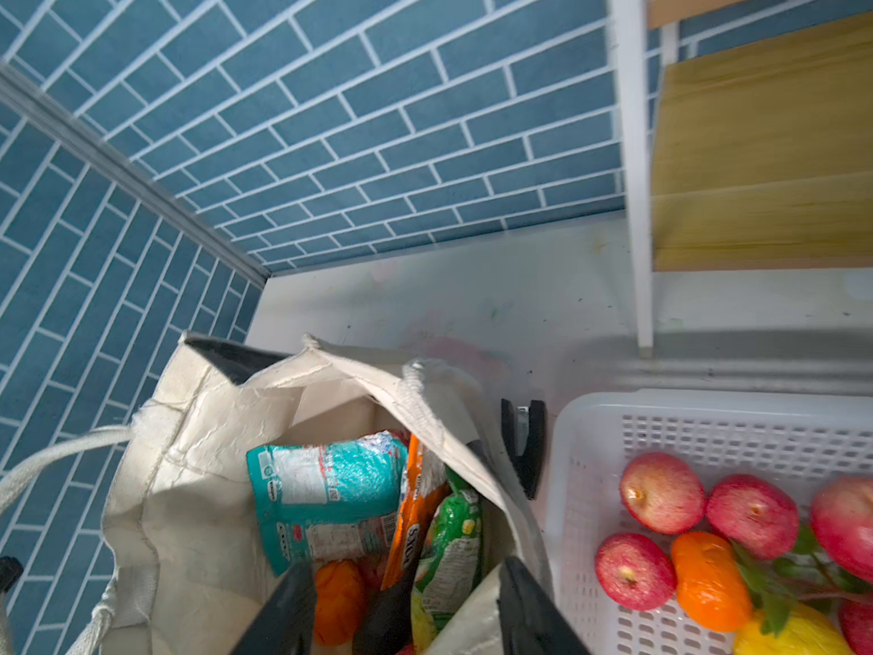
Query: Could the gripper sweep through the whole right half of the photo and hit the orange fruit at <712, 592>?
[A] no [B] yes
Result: B
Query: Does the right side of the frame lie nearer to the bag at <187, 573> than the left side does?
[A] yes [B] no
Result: B
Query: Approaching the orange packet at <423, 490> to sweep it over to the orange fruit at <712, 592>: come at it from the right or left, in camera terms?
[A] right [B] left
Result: B
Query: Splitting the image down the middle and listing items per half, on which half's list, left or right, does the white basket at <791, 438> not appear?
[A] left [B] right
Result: A
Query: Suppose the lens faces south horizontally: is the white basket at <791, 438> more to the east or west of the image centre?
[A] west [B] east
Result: A
